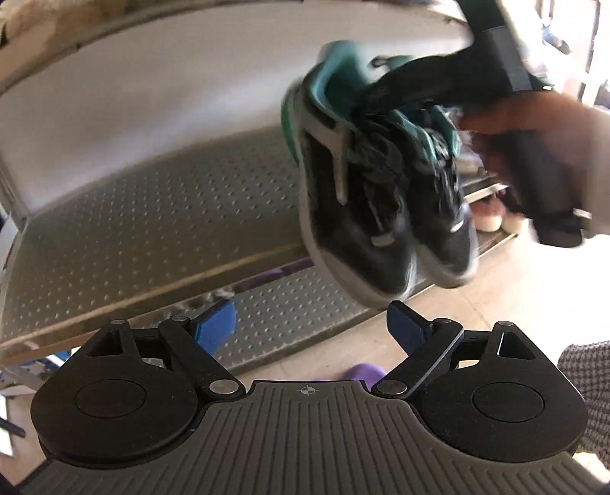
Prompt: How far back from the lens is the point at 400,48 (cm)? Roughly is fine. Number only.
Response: 49

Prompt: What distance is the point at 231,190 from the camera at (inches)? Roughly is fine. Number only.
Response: 14

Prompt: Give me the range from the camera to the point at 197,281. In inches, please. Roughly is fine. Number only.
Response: 10

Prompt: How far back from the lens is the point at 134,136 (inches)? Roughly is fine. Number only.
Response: 15

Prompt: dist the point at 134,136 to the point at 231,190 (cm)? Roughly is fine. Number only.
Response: 21

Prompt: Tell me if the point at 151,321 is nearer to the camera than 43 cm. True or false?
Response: true

